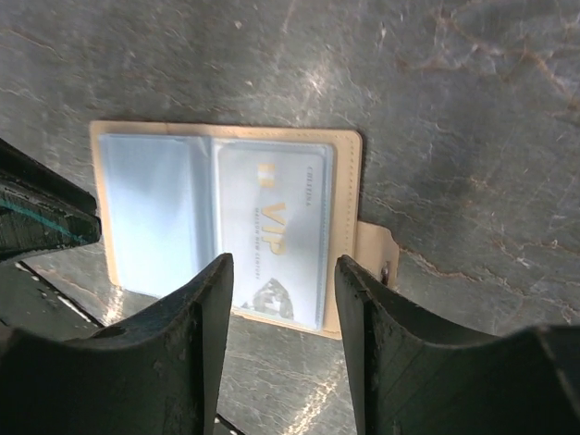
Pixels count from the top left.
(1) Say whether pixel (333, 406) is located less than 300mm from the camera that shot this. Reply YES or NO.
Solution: YES
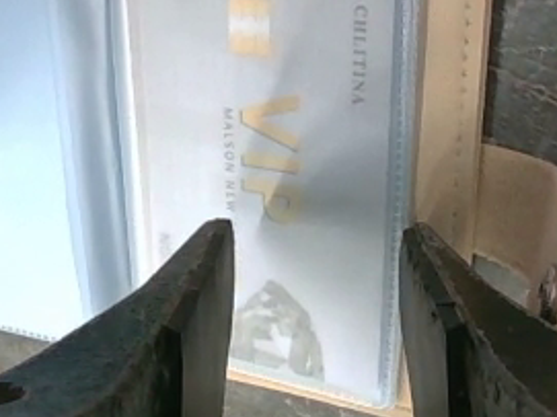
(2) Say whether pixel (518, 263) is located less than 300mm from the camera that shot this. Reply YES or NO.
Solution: YES
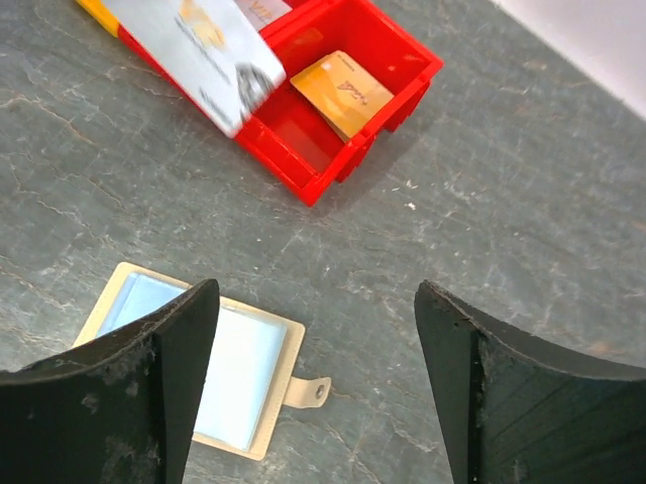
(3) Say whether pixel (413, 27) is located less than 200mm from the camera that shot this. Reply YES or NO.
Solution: NO
